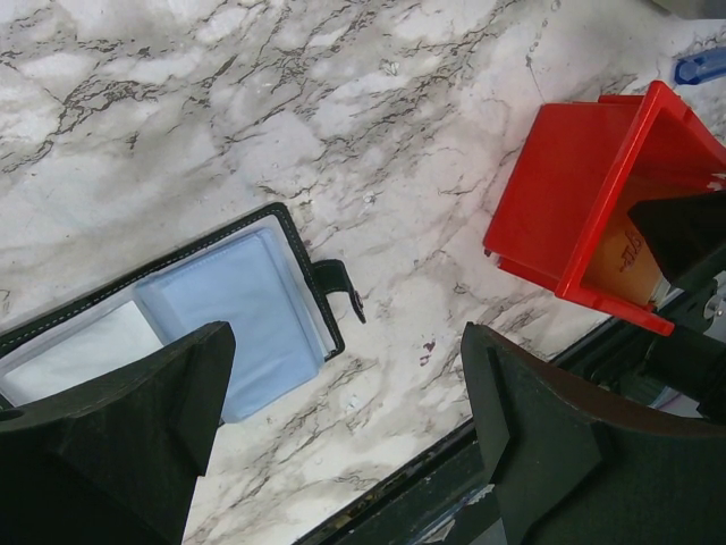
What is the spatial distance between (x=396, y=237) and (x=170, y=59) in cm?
14.9

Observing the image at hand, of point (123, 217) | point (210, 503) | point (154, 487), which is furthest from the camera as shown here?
point (210, 503)

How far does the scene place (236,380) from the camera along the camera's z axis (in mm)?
239

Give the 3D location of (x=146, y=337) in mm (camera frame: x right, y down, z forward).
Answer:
(-110, 30, 222)

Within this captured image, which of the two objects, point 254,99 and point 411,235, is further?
point 411,235

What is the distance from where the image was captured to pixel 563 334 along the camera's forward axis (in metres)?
0.391

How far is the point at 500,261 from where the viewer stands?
1.038ft

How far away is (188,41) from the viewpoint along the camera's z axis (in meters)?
0.187

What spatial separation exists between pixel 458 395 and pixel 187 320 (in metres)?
0.220

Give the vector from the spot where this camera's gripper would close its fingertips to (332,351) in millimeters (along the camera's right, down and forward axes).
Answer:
(-14, 27, 128)

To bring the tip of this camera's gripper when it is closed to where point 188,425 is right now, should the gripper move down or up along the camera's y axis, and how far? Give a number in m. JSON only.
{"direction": "down", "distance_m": 0.018}

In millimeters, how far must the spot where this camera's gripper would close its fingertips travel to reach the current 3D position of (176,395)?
59

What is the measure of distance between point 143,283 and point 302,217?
0.278 ft

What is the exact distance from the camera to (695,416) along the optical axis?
0.562 metres

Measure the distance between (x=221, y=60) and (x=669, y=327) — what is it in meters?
0.327

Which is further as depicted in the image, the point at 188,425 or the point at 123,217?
the point at 123,217

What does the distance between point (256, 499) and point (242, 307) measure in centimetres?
14.5

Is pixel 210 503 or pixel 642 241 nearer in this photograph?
pixel 210 503

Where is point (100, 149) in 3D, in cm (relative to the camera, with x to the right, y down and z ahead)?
(-11.3, -5.4, 18.6)

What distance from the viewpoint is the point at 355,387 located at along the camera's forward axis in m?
0.299

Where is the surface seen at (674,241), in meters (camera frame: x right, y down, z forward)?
(0.193, -0.023, 0.275)

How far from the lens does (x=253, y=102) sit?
20.8 centimetres

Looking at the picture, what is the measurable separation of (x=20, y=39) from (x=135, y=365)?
145 millimetres

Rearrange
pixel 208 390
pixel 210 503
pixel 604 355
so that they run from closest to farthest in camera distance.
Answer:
pixel 208 390
pixel 210 503
pixel 604 355

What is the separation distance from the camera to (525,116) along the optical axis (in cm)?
28.7

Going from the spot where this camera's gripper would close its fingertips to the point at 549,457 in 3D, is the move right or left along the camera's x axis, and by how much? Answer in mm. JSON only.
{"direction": "right", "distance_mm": 41}

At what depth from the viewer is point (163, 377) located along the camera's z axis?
9.8 cm
